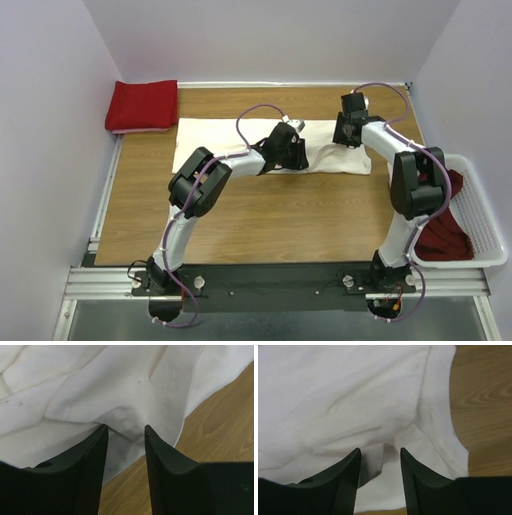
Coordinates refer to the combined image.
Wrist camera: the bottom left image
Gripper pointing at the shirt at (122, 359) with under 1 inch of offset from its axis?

Nope.

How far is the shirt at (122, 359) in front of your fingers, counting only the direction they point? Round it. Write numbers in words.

One inch.

